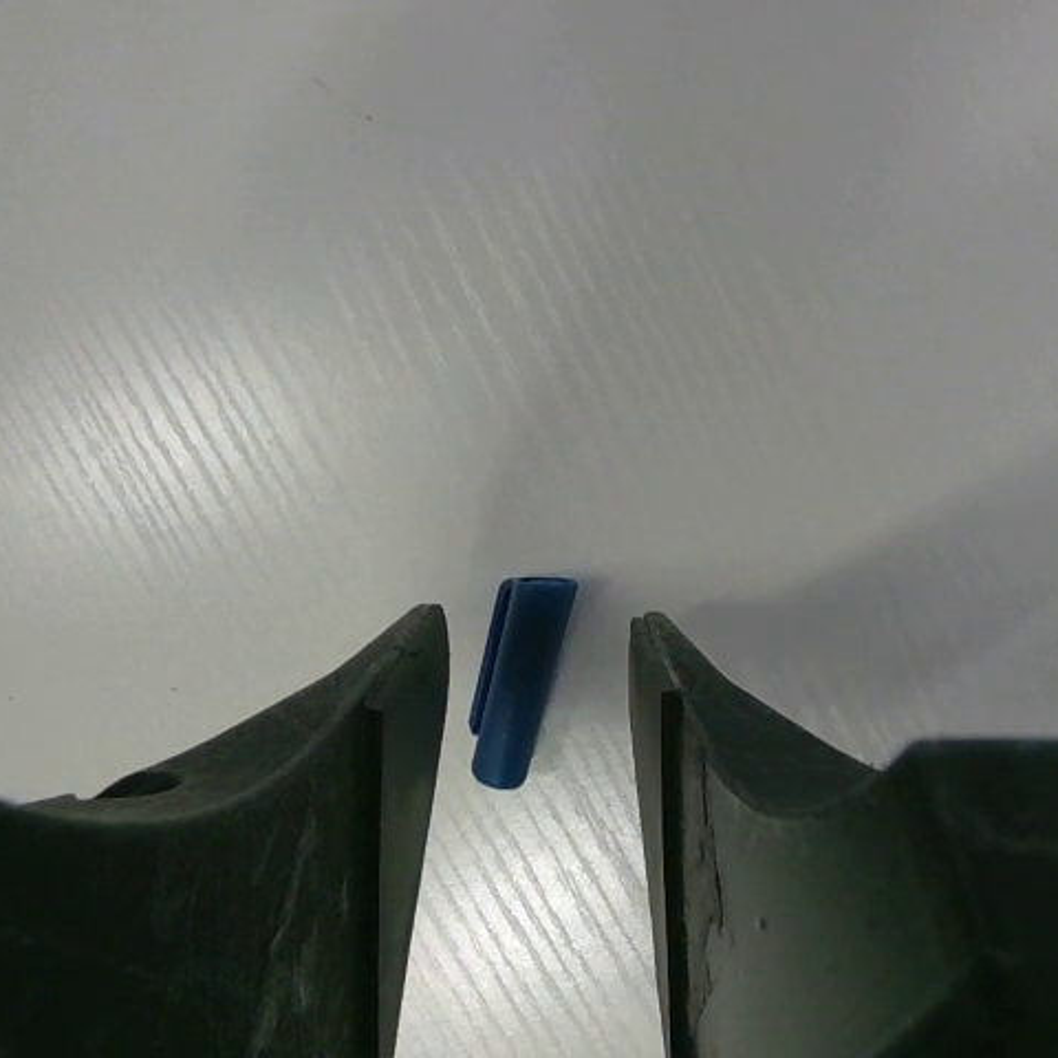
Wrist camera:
Prompt: From this photo, how wide is the blue cap @ (523, 638) (inches)?
Response: 0.5

Prompt: How far into the scene is the blue cap @ (523, 638), counting from the camera (inches)?
Response: 6.3

Prompt: how long the blue cap @ (523, 638) in real life
Report lengths in inches.
Response: 1.6

